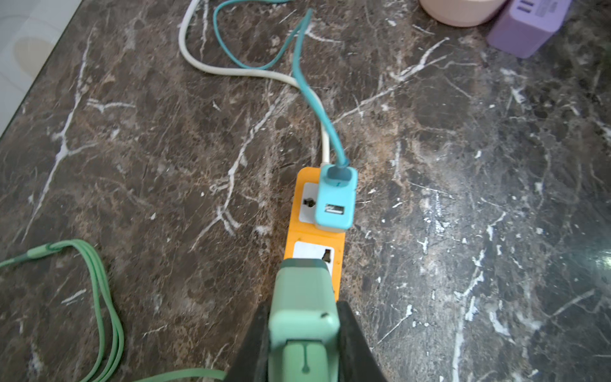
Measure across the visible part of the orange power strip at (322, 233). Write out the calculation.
Physical span ≈ 4.8 cm
Edges: (288, 229), (345, 236)
Span in pixels = sqrt((345 - 288)^2 + (236 - 229)^2) = 57 px
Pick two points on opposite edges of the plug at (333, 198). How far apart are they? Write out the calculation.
Physical span ≈ 2.5 cm
Edges: (317, 196), (355, 201)
Span in pixels = sqrt((355 - 317)^2 + (201 - 196)^2) = 38 px
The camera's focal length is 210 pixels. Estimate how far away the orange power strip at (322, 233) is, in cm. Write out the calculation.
Depth = focal length * physical span / span in pixels = 210 * 4.8 / 57 = 17.7 cm
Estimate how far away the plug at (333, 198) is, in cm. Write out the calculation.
Depth = focal length * physical span / span in pixels = 210 * 2.5 / 38 = 13.8 cm
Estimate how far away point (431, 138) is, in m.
0.226
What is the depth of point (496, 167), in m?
0.214
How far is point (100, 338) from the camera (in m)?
0.203
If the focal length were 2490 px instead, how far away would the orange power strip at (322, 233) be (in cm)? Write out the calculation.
Depth = focal length * physical span / span in pixels = 2490 * 4.8 / 57 = 209.7 cm
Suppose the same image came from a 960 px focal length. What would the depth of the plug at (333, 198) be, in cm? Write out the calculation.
Depth = focal length * physical span / span in pixels = 960 * 2.5 / 38 = 63.2 cm
